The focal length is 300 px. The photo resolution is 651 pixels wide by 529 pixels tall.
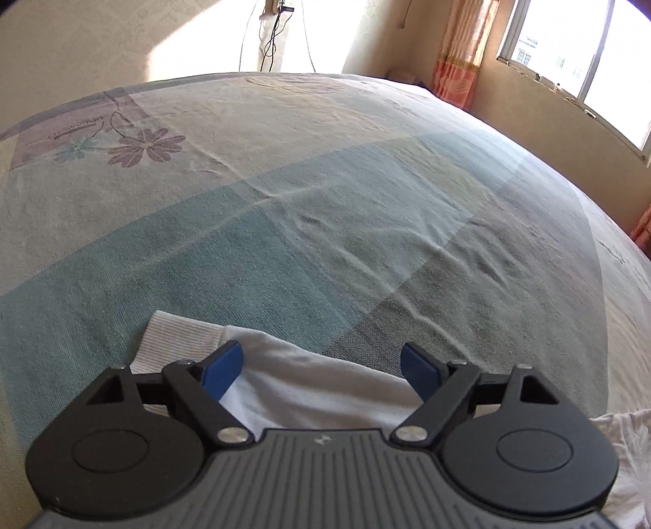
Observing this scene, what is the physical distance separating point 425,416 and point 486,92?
8.291 ft

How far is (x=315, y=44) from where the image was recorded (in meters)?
1.331

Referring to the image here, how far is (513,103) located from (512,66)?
1.033ft

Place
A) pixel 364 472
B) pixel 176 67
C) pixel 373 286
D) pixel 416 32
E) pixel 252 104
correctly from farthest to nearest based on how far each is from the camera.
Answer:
pixel 416 32 > pixel 176 67 > pixel 252 104 > pixel 373 286 > pixel 364 472

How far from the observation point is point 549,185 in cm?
64.5

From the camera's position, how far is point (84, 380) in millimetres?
121

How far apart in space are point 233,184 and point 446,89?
2.223 m

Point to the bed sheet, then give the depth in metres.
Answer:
(325, 204), 0.270 metres

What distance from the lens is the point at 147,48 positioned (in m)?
0.759

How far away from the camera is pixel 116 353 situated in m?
0.138

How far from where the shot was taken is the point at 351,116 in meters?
0.492

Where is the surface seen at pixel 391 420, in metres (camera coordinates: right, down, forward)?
(0.037, 0.078, 0.146)

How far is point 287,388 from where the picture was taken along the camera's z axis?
0.479ft

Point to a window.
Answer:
(577, 53)

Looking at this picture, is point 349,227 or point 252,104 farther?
point 252,104

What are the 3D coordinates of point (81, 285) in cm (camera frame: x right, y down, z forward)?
(-16.4, 0.8, 15.8)

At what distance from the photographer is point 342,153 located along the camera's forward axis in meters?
0.359

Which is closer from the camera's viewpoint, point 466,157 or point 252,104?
point 252,104

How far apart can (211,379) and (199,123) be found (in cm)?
37.5
